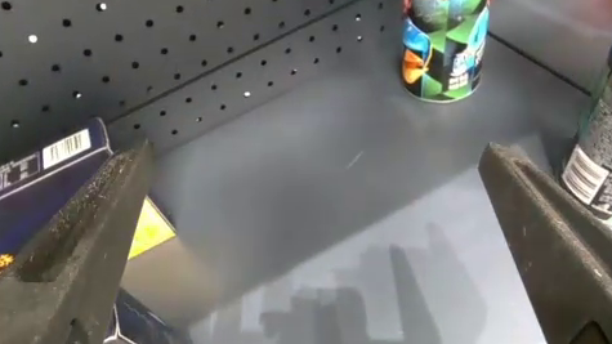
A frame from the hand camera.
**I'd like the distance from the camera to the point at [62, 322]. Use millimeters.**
70

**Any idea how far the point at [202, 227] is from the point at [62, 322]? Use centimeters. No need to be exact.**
25

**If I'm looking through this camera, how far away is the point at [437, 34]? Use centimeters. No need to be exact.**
31

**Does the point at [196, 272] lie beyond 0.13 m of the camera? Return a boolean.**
true

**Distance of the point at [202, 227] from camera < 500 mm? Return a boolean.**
true

